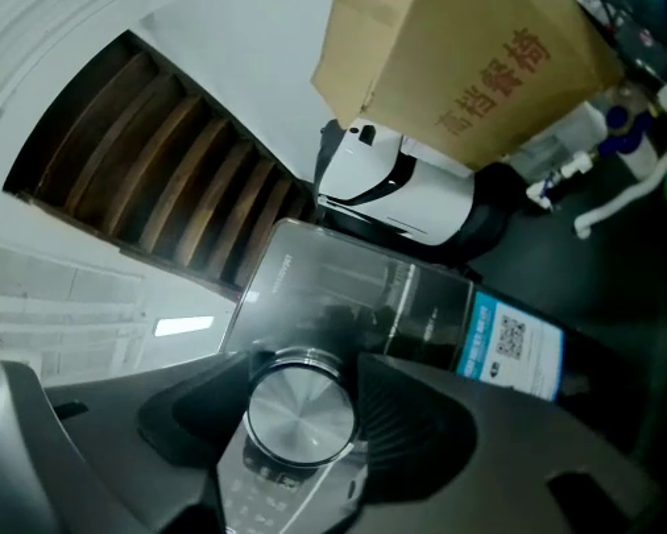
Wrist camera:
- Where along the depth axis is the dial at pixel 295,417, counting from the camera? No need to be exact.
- 8 centimetres
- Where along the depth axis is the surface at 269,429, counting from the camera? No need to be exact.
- 8 centimetres
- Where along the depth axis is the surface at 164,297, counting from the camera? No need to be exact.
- 184 centimetres
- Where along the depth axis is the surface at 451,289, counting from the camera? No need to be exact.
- 12 centimetres
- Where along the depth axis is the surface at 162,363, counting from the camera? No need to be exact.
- 174 centimetres
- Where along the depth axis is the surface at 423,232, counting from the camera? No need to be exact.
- 108 centimetres
